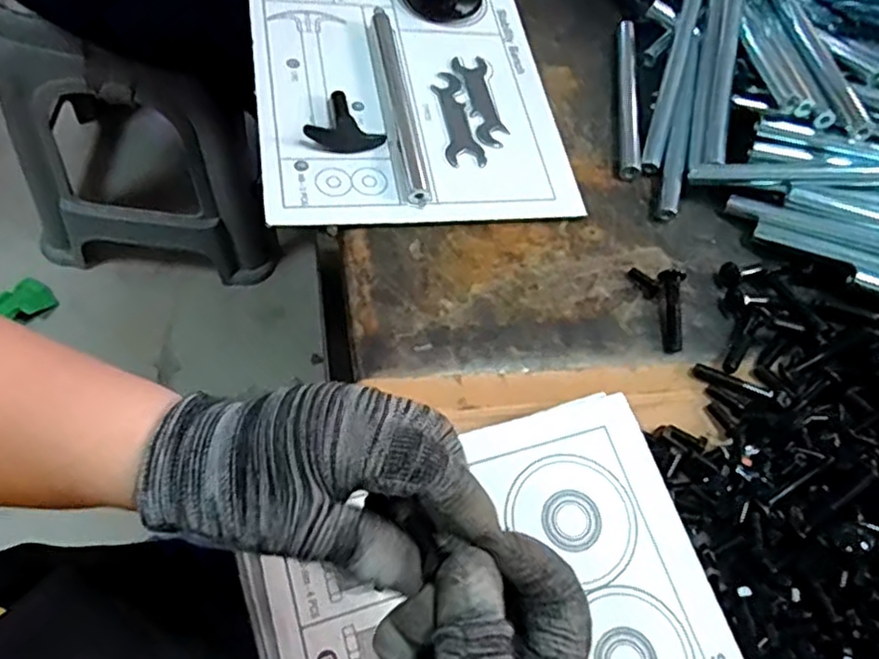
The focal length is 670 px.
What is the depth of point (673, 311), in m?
0.449
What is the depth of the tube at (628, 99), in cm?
54.7
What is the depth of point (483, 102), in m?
0.518
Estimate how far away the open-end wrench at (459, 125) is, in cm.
50.6
